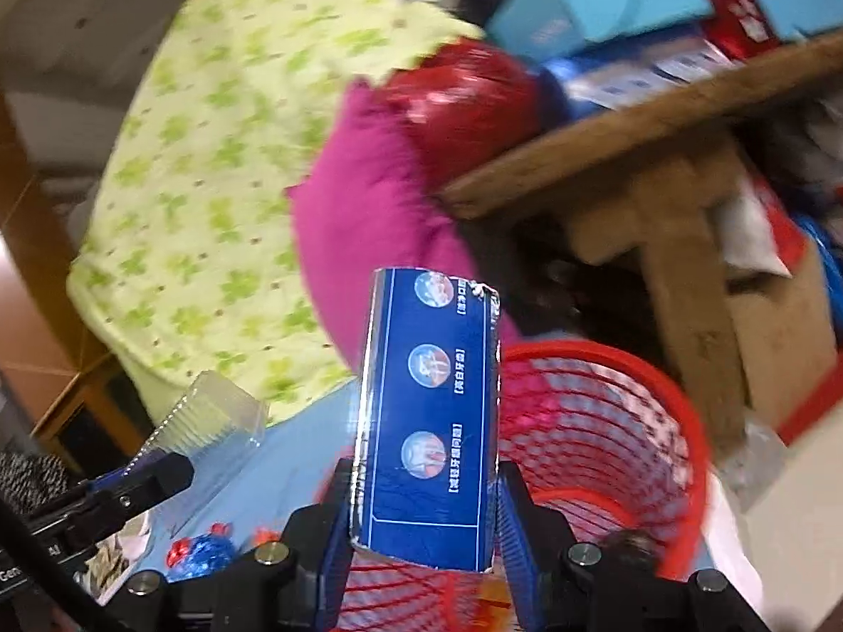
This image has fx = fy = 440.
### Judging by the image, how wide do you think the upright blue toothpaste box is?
3.7 centimetres wide.

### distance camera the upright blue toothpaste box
Maybe 11.3 centimetres.

